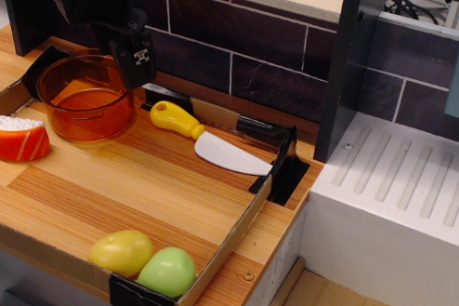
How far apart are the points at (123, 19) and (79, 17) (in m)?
0.03
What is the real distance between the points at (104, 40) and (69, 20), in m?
0.07
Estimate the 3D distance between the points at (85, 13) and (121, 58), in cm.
4.0
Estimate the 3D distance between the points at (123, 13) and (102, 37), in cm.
7.4
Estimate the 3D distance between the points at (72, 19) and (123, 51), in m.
0.04
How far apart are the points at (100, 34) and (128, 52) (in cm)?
7.3
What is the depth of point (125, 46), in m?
0.41
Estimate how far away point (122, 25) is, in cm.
39.8
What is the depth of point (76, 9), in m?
0.40
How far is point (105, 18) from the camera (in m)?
0.41
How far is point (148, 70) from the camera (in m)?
0.45
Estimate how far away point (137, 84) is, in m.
0.45
